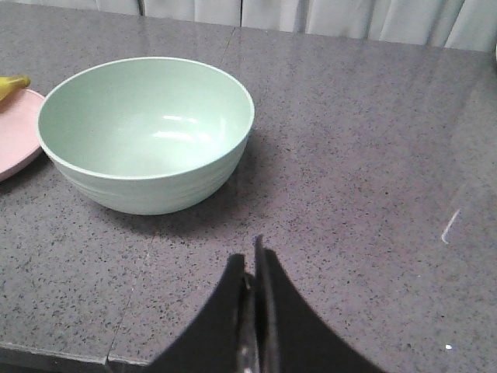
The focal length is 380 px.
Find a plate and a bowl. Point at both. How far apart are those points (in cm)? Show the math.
Plate: at (19, 145), depth ~ 44.6 cm
Bowl: at (145, 132), depth ~ 45.3 cm
Offset in the image plane ~ 14.4 cm
Depth offset = 45.3 - 44.6 = 0.7 cm
Distance = sqrt(offset in the image plane**2 + depth offset**2) = sqrt(14.4**2 + 0.7**2) = 14.4 cm
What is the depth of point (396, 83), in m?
0.611
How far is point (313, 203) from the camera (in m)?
0.413
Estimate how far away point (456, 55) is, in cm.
69.5
